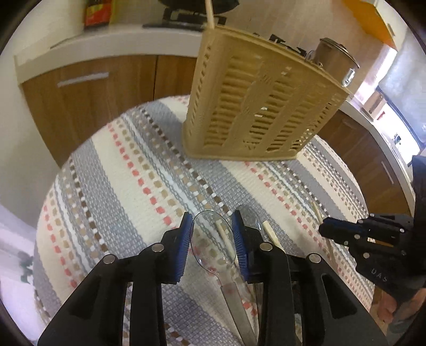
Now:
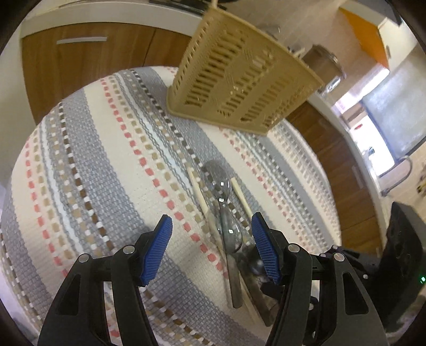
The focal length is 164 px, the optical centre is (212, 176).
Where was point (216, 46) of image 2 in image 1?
[225, 76]
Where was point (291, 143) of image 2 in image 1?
[321, 160]
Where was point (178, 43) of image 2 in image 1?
[185, 67]
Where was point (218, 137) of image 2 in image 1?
[245, 174]
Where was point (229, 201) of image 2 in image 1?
hidden
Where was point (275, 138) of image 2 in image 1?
[304, 158]
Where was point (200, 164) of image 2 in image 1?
[229, 212]
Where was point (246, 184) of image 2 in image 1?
[279, 224]
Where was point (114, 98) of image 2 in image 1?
[125, 147]
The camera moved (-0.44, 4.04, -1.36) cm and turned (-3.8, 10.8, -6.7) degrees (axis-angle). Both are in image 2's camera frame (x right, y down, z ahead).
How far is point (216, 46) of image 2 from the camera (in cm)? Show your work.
Same point in image 1: (225, 76)
Lens distortion: too large to triangulate
Depth ~ 12.2 cm
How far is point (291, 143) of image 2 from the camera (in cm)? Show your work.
Same point in image 1: (321, 160)
Lens distortion: too large to triangulate
Depth ~ 32.2 cm
